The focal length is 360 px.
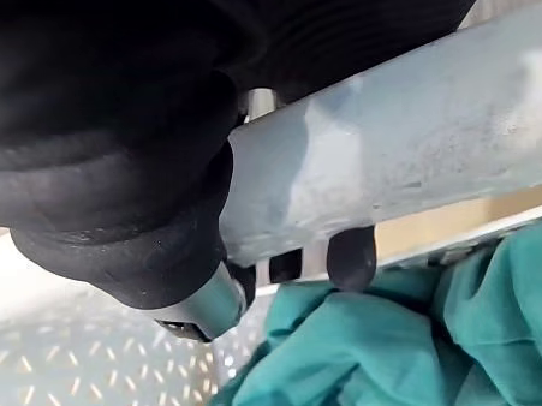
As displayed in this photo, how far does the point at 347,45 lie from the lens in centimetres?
8.4

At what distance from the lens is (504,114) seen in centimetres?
7.0

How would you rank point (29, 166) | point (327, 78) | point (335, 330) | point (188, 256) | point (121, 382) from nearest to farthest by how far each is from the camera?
point (29, 166), point (188, 256), point (327, 78), point (335, 330), point (121, 382)

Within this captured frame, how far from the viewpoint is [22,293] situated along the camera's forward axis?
121 mm

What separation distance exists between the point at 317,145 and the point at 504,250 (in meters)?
0.086

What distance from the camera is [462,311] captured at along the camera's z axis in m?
0.126

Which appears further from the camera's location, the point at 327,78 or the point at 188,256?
the point at 327,78

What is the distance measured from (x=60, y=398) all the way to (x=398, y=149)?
0.172m

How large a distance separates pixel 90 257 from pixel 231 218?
38mm

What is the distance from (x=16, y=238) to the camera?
0.066 metres

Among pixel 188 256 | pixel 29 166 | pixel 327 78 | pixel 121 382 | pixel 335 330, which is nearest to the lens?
pixel 29 166

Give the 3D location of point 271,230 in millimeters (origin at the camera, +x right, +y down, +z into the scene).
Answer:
(0, 7, 96)

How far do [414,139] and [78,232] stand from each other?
66 mm

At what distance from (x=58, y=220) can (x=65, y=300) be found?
8.3 cm

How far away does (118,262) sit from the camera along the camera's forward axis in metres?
0.065

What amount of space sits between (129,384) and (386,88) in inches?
7.36

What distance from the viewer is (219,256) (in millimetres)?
86

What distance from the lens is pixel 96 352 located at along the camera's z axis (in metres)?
0.175

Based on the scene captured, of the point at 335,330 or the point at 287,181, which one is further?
the point at 335,330

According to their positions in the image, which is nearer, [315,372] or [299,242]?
[299,242]

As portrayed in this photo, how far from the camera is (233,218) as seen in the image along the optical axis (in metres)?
0.096

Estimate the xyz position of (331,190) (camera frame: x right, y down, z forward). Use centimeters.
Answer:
(1.4, -0.3, 8.7)

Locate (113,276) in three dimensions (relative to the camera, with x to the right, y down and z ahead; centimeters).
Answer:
(-2.9, 1.4, 6.7)
